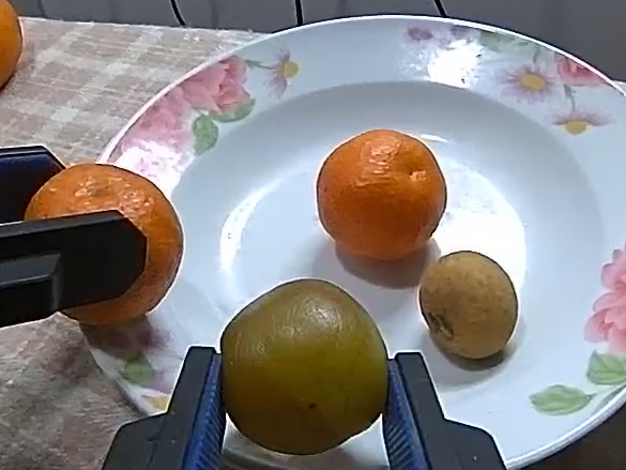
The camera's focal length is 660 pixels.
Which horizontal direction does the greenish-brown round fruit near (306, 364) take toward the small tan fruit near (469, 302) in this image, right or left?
Right.
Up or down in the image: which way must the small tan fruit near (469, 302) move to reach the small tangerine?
Up.
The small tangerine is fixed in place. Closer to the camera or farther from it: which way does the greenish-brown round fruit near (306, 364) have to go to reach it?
Farther.
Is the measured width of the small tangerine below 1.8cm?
Nope.
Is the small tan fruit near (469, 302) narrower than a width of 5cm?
Yep.
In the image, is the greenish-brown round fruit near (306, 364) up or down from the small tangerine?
Down.
